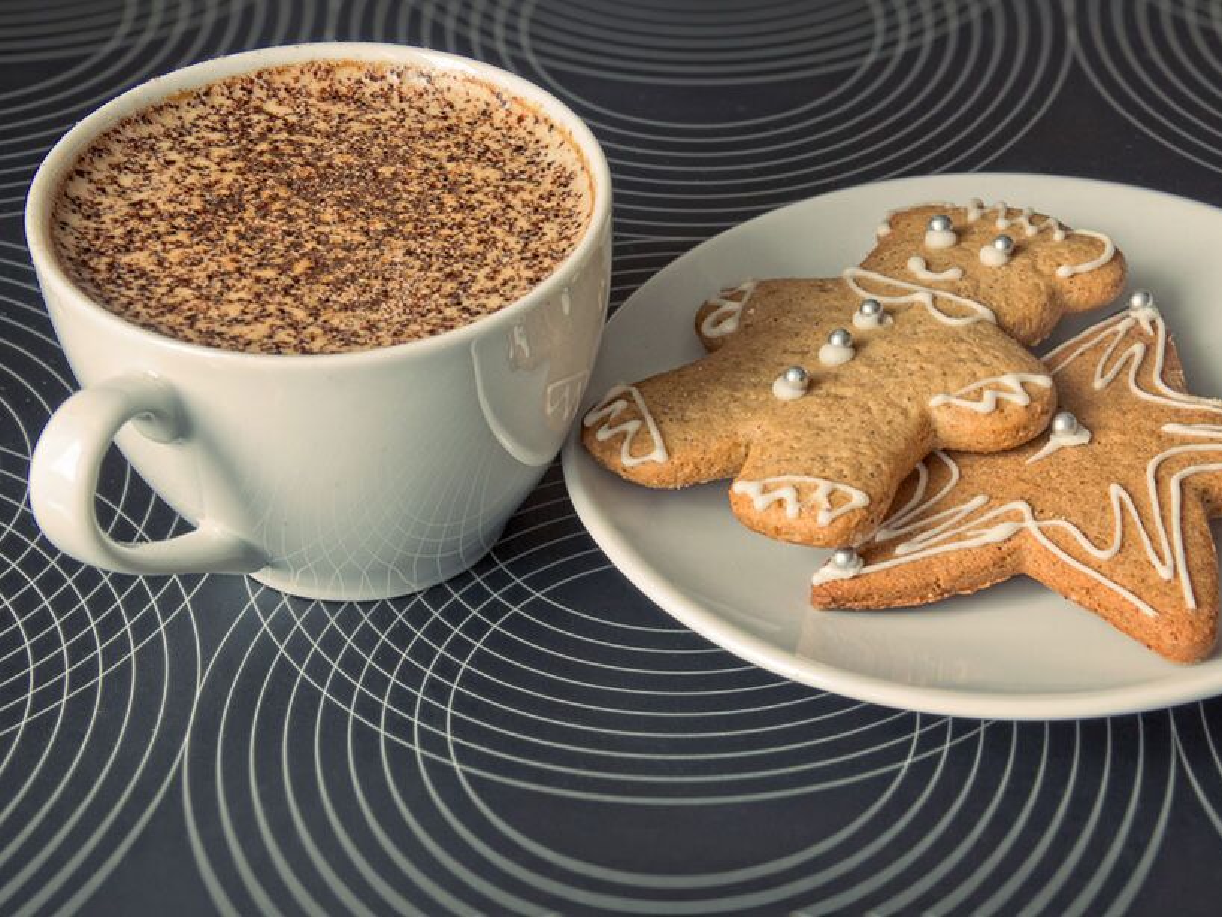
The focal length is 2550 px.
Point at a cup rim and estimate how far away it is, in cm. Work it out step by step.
Position in the image: (299, 56)
Edge pixels: (26, 199), (608, 185)
Size in the image = √((608 - 26)² + (199 - 185)²) = 582 px
True size ≈ 10.3 cm
Depth = focal length × true size / size in the image = 2550 × 10.3 / 582 = 45.1 cm
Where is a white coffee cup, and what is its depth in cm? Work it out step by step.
Position in the image: (317, 418)
Edge pixels: (39, 441), (590, 369)
Size in the image = √((590 - 39)² + (441 - 369)²) = 556 px
True size ≈ 9.1 cm
Depth = focal length × true size / size in the image = 2550 × 9.1 / 556 = 41.7 cm
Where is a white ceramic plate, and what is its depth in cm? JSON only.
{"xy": [1019, 623], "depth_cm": 42.9}
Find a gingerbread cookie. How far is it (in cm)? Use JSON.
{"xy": [1113, 495], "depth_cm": 43.6}
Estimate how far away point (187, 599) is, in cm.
46.0
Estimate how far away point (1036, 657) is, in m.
0.421
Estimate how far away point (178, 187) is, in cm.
44.9
